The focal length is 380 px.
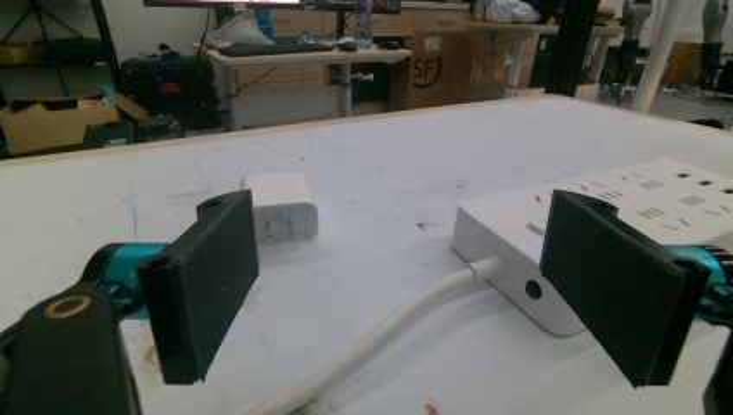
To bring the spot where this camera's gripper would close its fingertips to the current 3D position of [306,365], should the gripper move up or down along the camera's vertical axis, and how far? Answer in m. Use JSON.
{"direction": "down", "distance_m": 0.059}

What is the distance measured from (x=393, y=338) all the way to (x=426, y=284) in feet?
0.142

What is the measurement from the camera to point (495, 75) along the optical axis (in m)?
2.878

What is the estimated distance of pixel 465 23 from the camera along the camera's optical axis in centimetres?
241.8

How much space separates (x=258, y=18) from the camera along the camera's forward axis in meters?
2.167

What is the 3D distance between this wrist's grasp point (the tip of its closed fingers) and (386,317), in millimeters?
82

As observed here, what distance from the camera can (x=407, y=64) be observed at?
2.624 meters

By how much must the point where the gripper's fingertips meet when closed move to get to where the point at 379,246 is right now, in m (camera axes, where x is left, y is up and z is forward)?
(0.002, -0.017, 0.122)

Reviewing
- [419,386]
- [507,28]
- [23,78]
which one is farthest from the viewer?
[23,78]

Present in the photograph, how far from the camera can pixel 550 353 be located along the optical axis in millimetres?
165

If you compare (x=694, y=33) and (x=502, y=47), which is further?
(x=694, y=33)

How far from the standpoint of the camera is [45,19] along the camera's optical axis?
2537 millimetres

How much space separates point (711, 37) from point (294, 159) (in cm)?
346.7

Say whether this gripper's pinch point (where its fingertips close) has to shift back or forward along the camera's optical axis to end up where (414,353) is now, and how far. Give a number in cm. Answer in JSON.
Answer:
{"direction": "forward", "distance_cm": 4.9}

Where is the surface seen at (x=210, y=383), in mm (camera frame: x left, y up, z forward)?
(62, -69, 147)

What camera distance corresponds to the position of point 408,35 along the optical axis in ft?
8.260

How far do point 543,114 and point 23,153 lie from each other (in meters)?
2.497

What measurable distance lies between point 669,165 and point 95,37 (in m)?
3.435

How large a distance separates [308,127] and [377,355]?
353 mm

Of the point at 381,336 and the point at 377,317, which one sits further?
the point at 377,317

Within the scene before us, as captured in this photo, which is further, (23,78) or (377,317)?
(23,78)

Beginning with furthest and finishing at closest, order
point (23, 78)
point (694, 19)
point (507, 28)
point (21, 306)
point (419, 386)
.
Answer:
point (694, 19), point (23, 78), point (507, 28), point (21, 306), point (419, 386)

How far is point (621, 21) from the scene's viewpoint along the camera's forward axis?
2.497 m

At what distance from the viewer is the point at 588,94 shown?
2397 mm

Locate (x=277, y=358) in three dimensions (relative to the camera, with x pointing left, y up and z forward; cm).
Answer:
(3.8, -6.4, 15.9)

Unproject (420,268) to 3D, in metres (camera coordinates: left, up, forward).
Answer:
(-0.031, -0.035, 0.217)

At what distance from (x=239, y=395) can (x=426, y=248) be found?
0.135 metres
